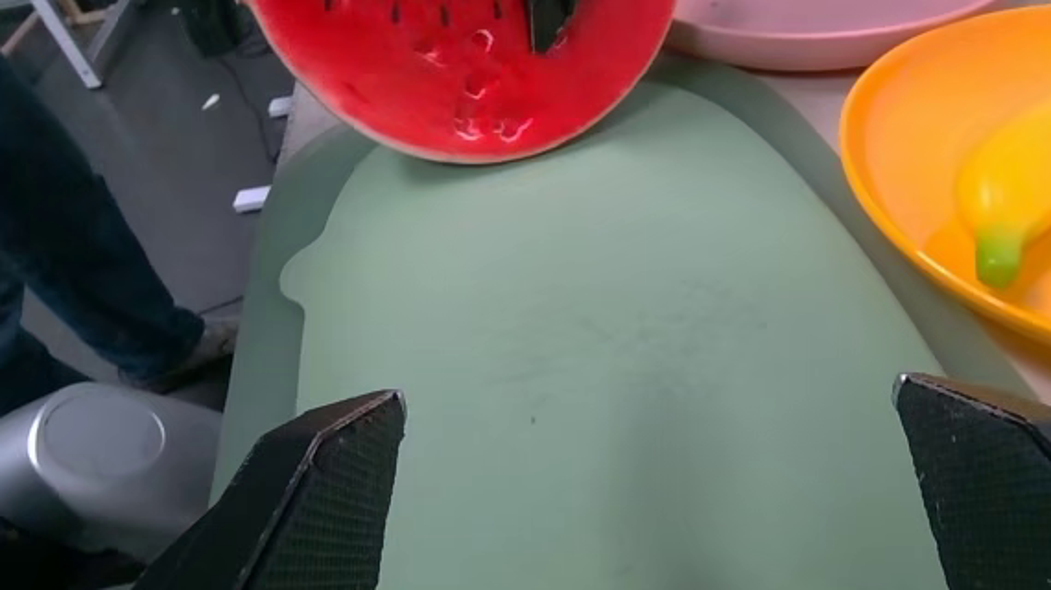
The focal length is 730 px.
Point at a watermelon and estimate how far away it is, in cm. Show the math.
Pixel: (399, 23)
Endpoints: (271, 44), (659, 44)
Size in the image = 659 - 271 = 388 px
True size: about 13.6 cm
Distance = focal length * true size / size in the image = 730 * 13.6 / 388 = 25.6 cm
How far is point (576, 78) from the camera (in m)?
0.268
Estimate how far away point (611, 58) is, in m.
0.268
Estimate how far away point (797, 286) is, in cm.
22.1
